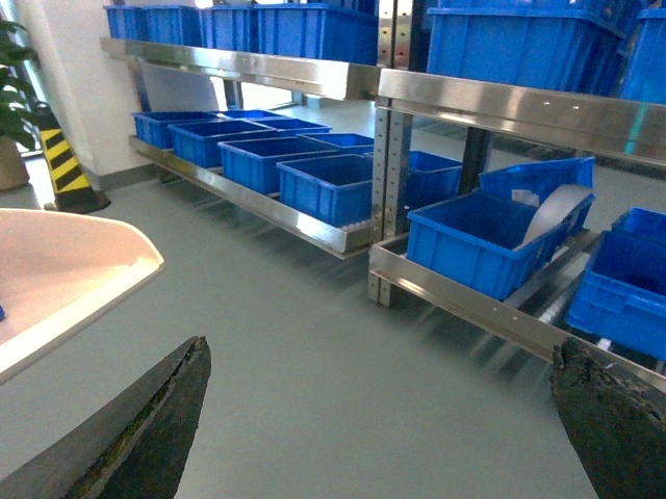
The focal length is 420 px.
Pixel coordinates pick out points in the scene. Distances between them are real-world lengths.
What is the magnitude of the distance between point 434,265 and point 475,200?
427 mm

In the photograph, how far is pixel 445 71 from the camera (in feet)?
3.324

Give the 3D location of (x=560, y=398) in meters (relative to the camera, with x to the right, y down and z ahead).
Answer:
(0.050, 0.032, 0.094)

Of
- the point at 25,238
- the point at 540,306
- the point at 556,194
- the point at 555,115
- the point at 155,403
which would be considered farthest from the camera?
the point at 556,194

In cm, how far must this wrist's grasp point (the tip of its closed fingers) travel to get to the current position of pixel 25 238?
27.8

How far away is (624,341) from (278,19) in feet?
4.473

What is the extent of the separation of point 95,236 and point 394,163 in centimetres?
116.1

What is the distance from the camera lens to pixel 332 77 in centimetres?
121.2

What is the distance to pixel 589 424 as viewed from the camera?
3.47 inches

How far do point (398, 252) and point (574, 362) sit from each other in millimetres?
1336

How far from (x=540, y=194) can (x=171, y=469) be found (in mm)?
1617

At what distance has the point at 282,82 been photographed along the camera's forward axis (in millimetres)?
1373

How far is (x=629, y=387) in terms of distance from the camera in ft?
0.301

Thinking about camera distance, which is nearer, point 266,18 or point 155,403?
point 155,403

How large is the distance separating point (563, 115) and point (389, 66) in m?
0.565

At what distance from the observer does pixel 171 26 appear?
1.793 m

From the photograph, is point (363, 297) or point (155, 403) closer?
point (155, 403)

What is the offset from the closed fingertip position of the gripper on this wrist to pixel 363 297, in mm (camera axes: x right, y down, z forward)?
(98, 140, 1652)

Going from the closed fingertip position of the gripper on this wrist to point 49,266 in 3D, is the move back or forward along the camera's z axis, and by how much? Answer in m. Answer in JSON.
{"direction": "forward", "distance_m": 0.176}

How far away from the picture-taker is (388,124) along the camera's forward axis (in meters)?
1.304

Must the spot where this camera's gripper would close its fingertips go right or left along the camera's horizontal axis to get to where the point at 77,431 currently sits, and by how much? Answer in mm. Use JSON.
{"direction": "left", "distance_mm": 53}

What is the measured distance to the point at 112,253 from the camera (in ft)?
0.935

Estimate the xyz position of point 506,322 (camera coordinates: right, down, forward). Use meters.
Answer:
(0.453, 0.172, 1.122)

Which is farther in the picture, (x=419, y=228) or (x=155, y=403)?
(x=419, y=228)

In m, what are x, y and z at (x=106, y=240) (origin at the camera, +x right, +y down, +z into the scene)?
(-0.157, -0.013, 0.284)

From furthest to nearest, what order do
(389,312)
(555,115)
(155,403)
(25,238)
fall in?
(389,312) → (555,115) → (25,238) → (155,403)

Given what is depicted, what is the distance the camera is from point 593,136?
0.812 meters
